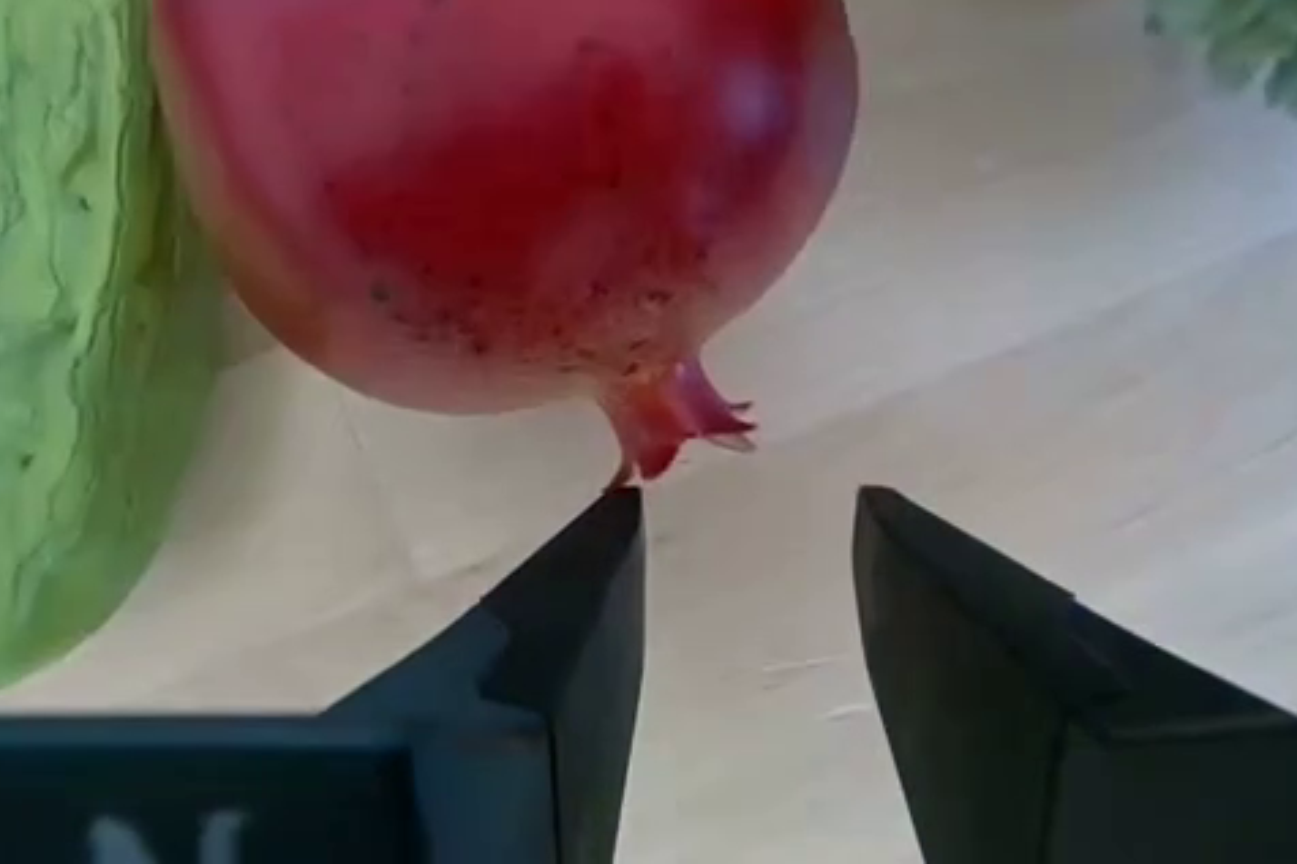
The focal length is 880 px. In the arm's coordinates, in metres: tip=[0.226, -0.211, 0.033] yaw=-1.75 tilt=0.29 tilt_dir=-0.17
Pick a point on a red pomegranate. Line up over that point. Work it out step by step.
Red pomegranate: pixel (497, 129)
Where the gripper would land: (733, 458)
Error right in the image ≈ -0.026 m
Error up in the image ≈ 0.042 m
Image right, in the arm's axes = (cos(yaw), sin(yaw)) = (cos(-1.75), sin(-1.75)) = (-0.178, -0.984)
Image up, in the arm's axes = (-sin(yaw), cos(yaw)) = (0.984, -0.178)
Move = error right × image right + error up × image up = -0.026 × (-0.178, -0.984) + 0.042 × (0.984, -0.178) = (0.046, 0.018) m
Goal = tip + move = (0.226, -0.211) + (0.046, 0.018) = (0.272, -0.193) m
Distance to move = √(0.046² + 0.018²) = 0.049 m
Lined up to begin with (within 0.02 m)? 0.049 ≥ 0.02, so no
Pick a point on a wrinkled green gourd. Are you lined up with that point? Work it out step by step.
Wrinkled green gourd: pixel (4, 265)
Where the gripper would land: (733, 458)
Error right in the image ≈ -0.098 m
Error up in the image ≈ 0.031 m
Image right, in the arm's axes = (cos(yaw), sin(yaw)) = (cos(-1.75), sin(-1.75)) = (-0.178, -0.984)
Image up, in the arm's axes = (-sin(yaw), cos(yaw)) = (0.984, -0.178)
Move = error right × image right + error up × image up = -0.098 × (-0.178, -0.984) + 0.031 × (0.984, -0.178) = (0.048, 0.091) m
Goal = tip + move = (0.226, -0.211) + (0.048, 0.091) = (0.274, -0.120) m
Distance to move = √(0.048² + 0.091²) = 0.103 m
Lined up (within 0.02 m)? 0.103 ≥ 0.02, so no
